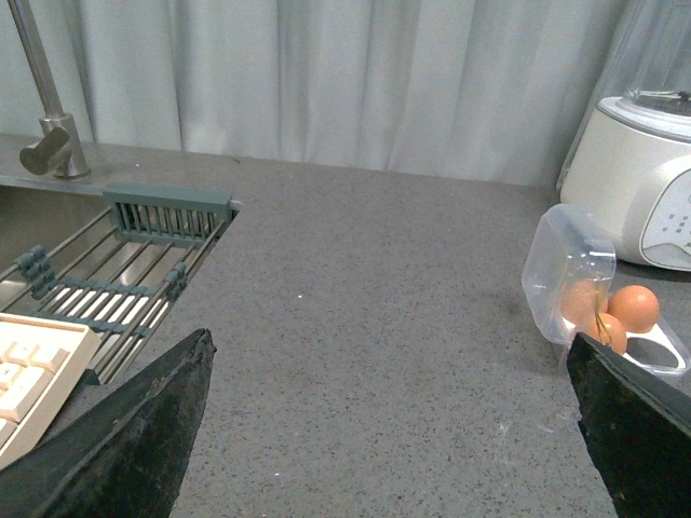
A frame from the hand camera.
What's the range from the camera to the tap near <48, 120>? 61.3 centimeters
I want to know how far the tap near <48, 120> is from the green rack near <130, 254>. 22.3 centimeters
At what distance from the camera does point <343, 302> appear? 44.2 centimeters
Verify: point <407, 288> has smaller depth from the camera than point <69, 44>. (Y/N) Y
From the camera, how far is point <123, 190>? 63.1 centimeters
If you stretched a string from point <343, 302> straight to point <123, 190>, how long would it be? 40.4 centimeters
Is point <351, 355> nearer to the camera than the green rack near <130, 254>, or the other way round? point <351, 355>
